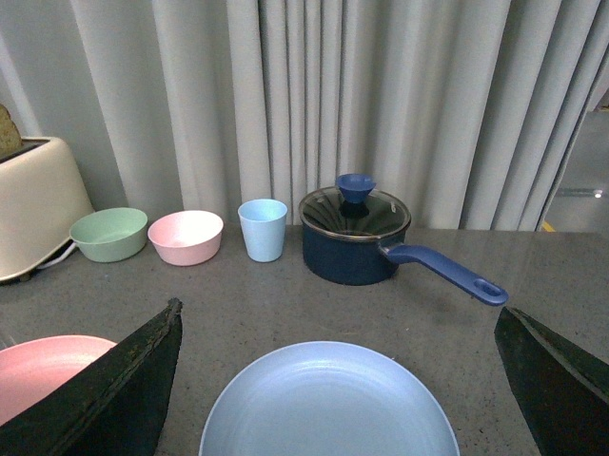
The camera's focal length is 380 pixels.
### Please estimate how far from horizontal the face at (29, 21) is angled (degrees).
Approx. 84 deg

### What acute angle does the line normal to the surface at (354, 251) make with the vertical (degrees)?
Approx. 88 deg

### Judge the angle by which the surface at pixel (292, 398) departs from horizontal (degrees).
Approx. 11 deg

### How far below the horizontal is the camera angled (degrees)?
Approx. 29 deg

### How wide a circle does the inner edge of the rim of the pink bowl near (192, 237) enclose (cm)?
Approx. 10.9 centimeters

